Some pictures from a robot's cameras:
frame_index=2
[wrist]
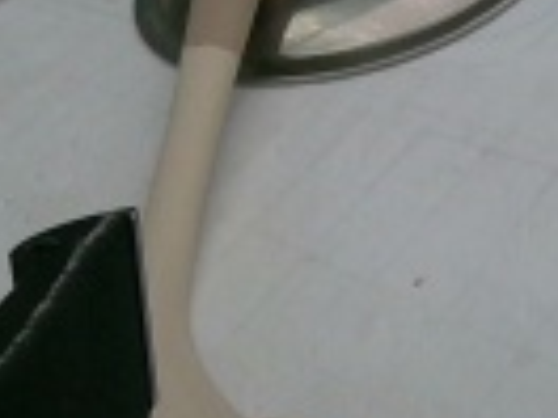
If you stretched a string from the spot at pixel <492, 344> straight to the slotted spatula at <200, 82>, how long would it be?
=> 10.8 centimetres.
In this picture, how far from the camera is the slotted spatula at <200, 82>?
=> 24.7 centimetres.
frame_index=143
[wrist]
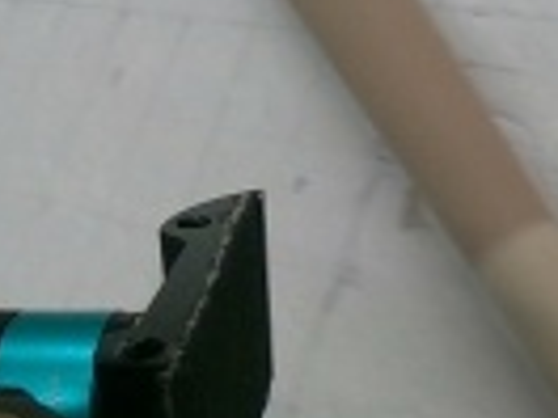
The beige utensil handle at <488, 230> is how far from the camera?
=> 14.4 centimetres.
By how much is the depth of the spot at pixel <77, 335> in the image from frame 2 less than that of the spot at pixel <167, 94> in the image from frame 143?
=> 11.7 centimetres.
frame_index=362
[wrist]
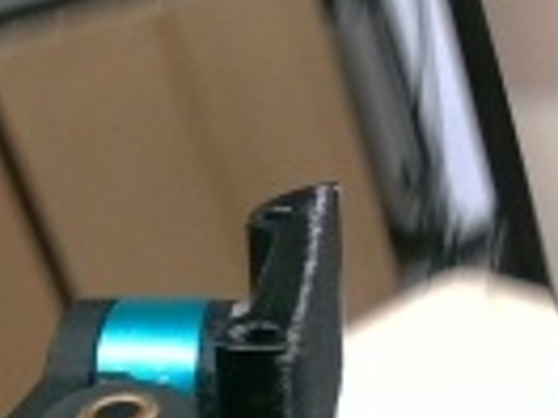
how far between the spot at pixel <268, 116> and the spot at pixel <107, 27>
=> 41.4 centimetres.
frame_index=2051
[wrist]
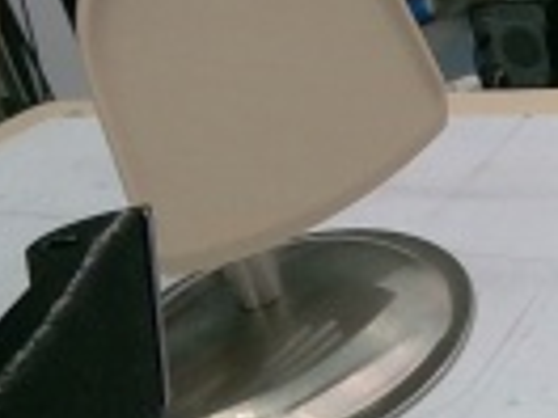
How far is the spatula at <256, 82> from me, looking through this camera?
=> 26.0 centimetres.
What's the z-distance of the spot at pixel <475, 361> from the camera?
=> 29.2 centimetres.
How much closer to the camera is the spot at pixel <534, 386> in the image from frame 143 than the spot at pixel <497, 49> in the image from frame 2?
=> 11.1 centimetres.
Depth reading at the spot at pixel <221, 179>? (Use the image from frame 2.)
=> 24.7 centimetres.
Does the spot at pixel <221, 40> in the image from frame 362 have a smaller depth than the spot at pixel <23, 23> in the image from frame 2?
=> No.
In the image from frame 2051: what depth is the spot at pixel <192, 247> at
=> 26.8 centimetres.
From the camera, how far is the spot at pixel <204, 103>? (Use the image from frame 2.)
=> 24.4 centimetres.
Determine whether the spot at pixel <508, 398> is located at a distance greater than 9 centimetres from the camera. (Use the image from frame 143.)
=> Yes.
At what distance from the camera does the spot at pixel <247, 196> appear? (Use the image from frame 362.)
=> 218.2 centimetres.
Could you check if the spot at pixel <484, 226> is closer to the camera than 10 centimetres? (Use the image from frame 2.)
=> No.
